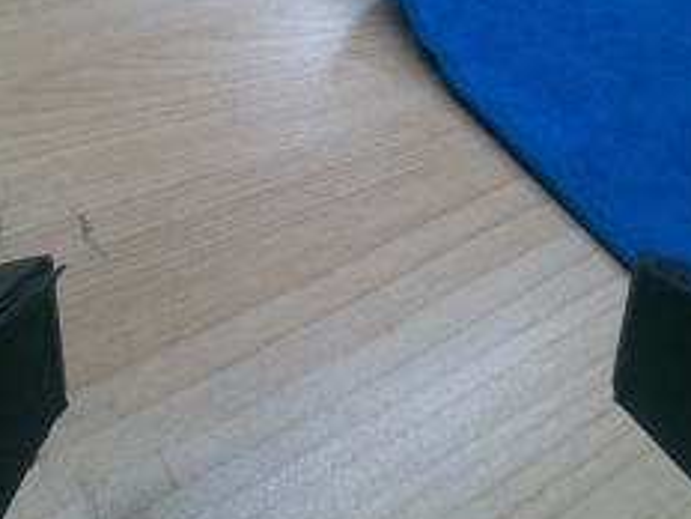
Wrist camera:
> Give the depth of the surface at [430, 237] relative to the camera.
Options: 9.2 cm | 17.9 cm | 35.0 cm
17.9 cm
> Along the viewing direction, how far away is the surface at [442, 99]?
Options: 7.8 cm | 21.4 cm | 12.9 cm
21.4 cm
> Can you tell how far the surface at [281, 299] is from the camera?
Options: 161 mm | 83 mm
161 mm
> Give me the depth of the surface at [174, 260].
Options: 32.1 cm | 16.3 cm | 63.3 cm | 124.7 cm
16.3 cm
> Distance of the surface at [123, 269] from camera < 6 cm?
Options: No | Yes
No
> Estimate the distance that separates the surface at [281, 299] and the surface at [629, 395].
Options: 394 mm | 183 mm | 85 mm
85 mm
